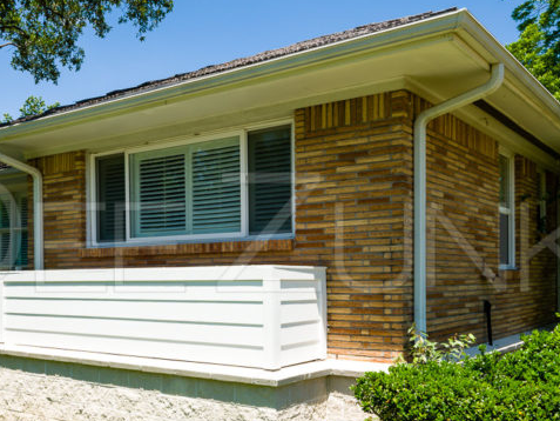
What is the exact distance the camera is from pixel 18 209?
1070cm

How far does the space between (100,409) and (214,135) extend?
3.30m

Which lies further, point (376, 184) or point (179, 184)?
point (179, 184)

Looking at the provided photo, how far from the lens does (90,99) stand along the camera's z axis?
8795 mm

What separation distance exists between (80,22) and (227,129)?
27.5ft

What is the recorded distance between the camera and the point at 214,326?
17.9ft

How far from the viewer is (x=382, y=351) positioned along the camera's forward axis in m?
5.71

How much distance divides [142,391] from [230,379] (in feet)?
3.96

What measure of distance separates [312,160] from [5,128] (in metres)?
4.19

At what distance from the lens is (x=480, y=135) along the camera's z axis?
7640mm

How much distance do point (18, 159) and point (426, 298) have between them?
20.0ft

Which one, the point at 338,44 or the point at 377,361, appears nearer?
the point at 338,44

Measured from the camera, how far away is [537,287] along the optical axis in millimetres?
10088

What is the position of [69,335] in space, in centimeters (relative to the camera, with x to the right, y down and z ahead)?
(-238, 141, 653)

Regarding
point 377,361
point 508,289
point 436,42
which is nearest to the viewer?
point 436,42

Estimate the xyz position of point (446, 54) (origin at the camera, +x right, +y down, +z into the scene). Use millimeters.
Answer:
(1377, -1304, 5067)

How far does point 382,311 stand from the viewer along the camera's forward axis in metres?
5.72

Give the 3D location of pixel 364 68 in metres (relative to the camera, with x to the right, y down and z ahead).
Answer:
(0.74, -1.27, 5.37)

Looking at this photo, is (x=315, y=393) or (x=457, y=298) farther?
(x=457, y=298)

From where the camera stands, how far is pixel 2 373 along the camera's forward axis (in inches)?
274

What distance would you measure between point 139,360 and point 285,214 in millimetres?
2166

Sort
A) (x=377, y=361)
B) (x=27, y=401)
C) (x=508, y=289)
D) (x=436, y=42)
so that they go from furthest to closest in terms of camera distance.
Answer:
(x=508, y=289) → (x=27, y=401) → (x=377, y=361) → (x=436, y=42)

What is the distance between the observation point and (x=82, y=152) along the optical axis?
8.04 m
